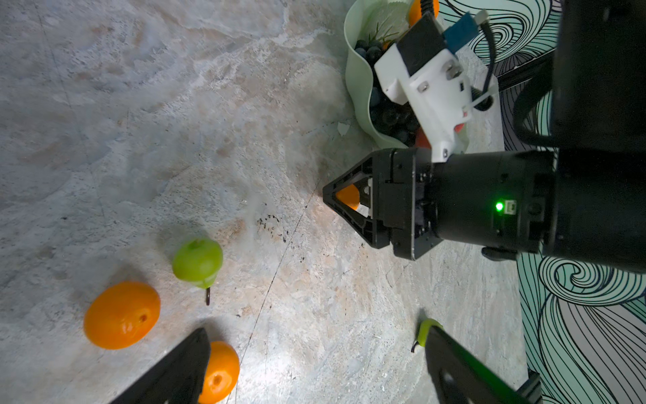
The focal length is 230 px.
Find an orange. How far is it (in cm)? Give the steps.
Location: (122, 314)
Endpoints: (101, 294), (143, 336)
Size in the image = √((143 - 101)² + (336 - 294)²) = 59 px
Physical size ≈ 3.0 cm
Depth = focal length · physical size / size in the image = 230 · 3.0 / 59 = 11.7 cm
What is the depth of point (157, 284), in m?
0.151
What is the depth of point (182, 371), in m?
0.074
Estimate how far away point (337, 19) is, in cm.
28.0
